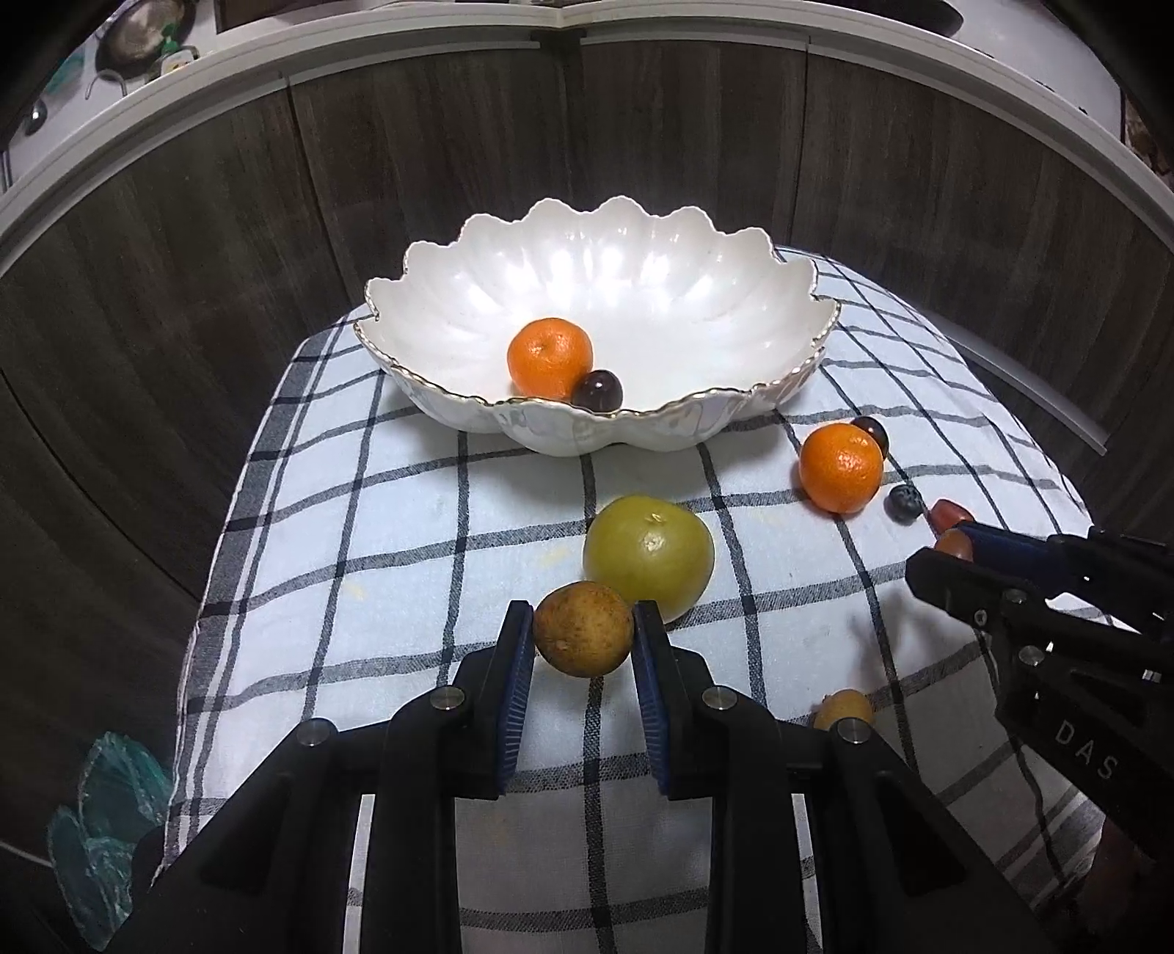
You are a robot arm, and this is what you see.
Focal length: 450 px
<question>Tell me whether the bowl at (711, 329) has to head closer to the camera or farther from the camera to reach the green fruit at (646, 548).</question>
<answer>closer</answer>
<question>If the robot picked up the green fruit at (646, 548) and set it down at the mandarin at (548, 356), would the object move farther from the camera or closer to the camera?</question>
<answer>farther</answer>
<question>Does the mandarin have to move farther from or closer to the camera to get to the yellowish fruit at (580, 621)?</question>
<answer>closer</answer>
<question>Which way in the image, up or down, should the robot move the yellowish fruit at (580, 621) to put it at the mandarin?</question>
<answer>up</answer>
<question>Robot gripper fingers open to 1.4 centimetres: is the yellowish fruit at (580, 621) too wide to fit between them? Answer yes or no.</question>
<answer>yes</answer>
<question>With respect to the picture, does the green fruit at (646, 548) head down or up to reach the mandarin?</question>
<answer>up</answer>
